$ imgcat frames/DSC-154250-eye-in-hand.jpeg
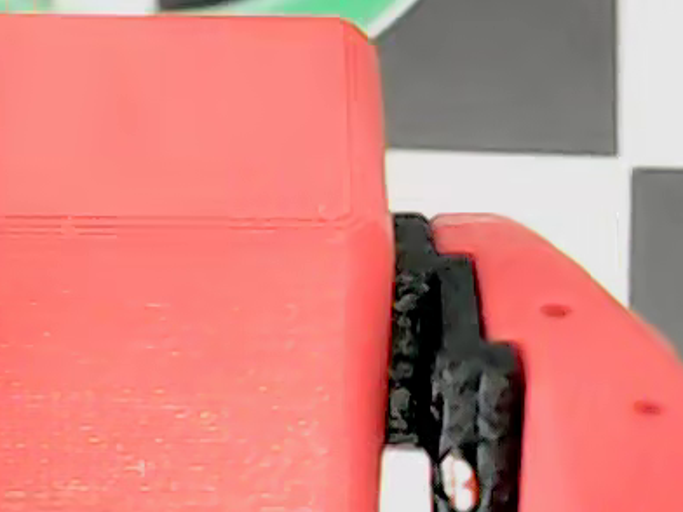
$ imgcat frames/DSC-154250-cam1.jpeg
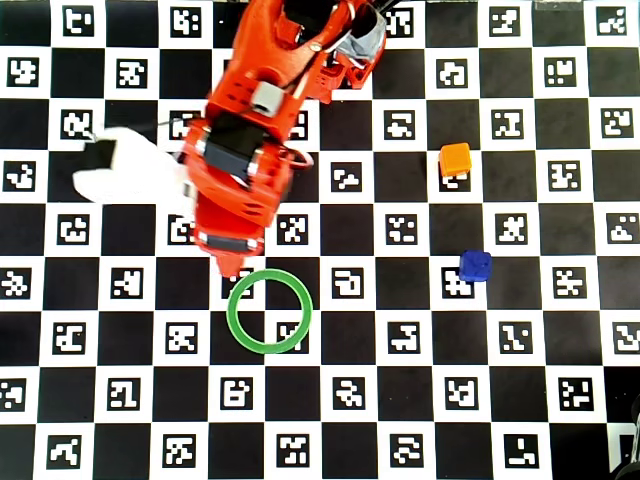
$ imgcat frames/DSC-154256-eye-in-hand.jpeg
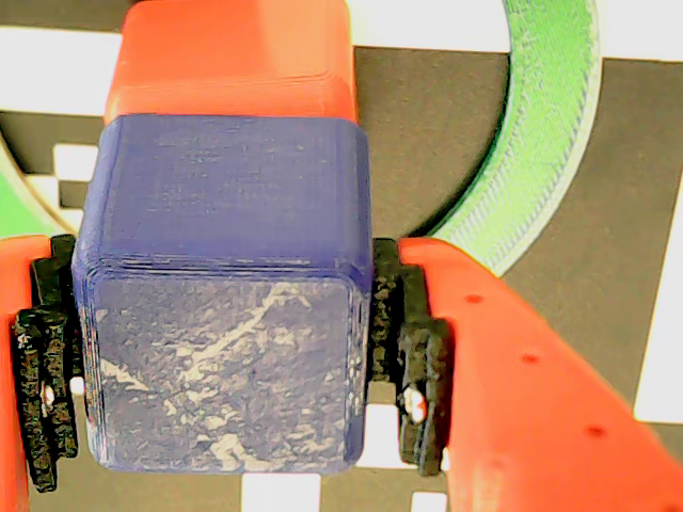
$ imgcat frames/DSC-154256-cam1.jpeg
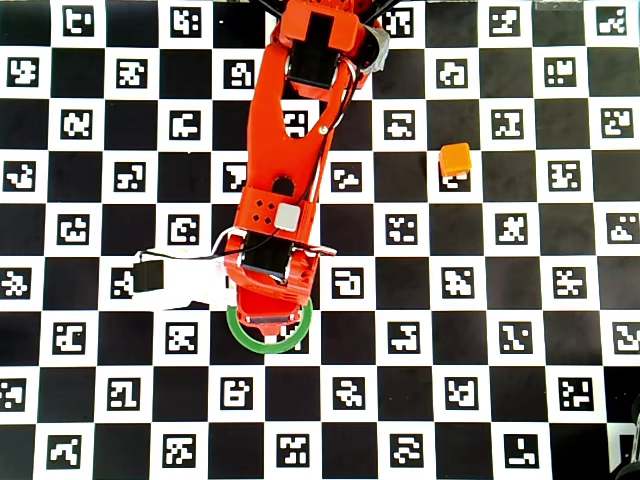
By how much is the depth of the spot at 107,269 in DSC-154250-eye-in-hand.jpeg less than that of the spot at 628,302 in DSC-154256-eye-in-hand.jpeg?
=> 0.094 meters.
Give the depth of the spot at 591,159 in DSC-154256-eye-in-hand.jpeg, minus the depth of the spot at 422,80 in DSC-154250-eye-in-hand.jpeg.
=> -0.082 meters.
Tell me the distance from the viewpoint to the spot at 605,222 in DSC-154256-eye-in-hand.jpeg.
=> About 0.181 meters.
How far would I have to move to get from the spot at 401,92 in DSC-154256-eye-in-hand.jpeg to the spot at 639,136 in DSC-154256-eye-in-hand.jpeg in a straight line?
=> About 0.061 meters.
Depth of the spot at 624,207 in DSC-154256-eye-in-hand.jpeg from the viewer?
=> About 0.179 meters.
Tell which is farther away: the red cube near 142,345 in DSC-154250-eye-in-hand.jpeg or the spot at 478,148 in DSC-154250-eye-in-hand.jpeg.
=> The spot at 478,148 in DSC-154250-eye-in-hand.jpeg.
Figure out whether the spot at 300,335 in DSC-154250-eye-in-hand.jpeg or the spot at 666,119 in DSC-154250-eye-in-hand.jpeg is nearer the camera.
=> The spot at 300,335 in DSC-154250-eye-in-hand.jpeg.
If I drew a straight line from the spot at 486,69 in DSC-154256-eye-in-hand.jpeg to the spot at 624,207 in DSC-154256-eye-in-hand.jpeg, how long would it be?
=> About 0.052 meters.
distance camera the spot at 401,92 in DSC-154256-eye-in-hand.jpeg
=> About 0.169 meters.
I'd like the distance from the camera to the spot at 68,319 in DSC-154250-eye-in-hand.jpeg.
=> About 0.097 meters.
